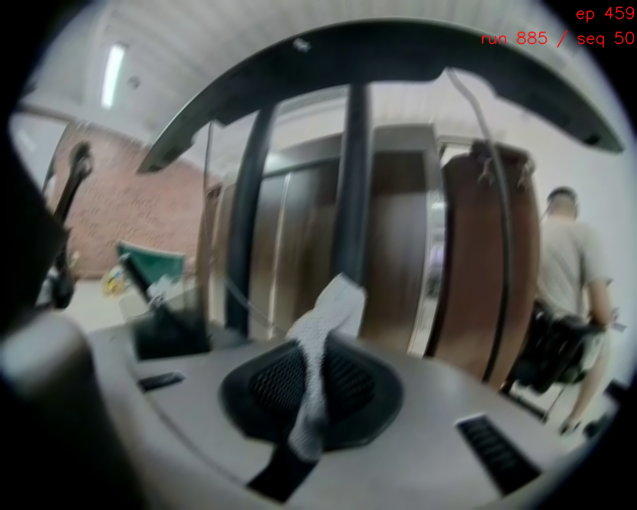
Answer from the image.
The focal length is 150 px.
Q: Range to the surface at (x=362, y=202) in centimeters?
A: 19.2
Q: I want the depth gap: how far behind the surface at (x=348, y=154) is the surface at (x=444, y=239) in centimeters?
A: 3.7
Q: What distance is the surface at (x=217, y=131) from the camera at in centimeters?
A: 221.0
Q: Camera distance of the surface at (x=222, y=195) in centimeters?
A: 58.1
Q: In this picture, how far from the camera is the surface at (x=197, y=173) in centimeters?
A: 283.8
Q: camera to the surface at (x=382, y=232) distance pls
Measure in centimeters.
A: 28.0
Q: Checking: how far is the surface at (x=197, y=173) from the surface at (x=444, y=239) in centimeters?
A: 455.3
